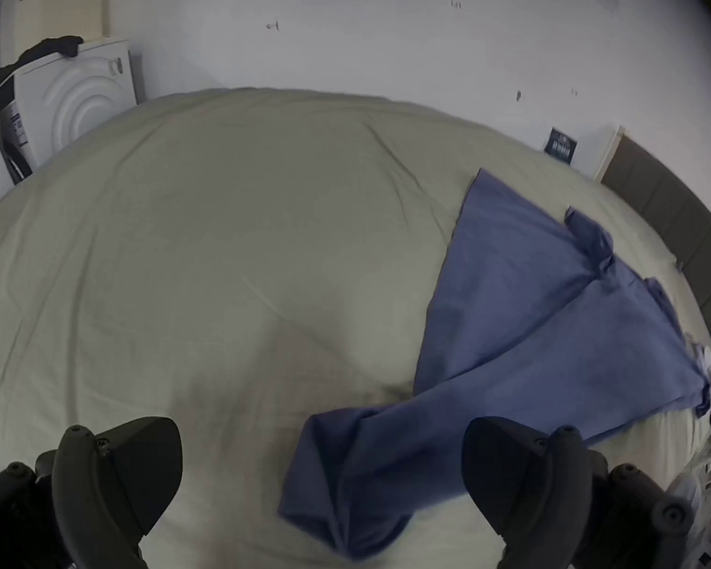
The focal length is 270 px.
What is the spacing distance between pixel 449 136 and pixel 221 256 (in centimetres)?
43.0

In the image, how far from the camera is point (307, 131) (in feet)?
1.107

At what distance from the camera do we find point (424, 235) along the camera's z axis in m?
0.215

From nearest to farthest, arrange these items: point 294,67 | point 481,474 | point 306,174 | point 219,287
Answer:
point 481,474 → point 219,287 → point 306,174 → point 294,67

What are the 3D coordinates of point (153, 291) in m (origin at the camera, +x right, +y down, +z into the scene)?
(-0.138, 0.004, 0.146)

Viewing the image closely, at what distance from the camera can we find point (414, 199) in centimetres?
24.7

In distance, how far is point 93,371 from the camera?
0.332 ft

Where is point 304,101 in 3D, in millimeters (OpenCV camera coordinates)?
(-94, -383, 463)

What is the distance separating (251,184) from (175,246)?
99 mm

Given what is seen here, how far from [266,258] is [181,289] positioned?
0.063m

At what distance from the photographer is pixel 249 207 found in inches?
8.32

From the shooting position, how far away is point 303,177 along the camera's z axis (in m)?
0.249

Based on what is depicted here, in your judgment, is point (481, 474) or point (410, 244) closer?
point (481, 474)

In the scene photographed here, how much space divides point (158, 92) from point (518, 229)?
1.413 metres

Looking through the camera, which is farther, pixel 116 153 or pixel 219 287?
pixel 116 153

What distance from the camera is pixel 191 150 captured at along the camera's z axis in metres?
0.282

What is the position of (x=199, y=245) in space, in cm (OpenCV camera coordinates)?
(-11.8, -3.1, 17.7)

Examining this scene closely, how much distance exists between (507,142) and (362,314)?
1.925 feet

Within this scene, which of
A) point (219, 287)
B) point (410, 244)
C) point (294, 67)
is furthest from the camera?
point (294, 67)

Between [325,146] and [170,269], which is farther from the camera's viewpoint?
[325,146]

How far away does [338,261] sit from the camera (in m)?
0.184

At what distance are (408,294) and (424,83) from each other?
101.0cm

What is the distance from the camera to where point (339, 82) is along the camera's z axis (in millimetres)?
810
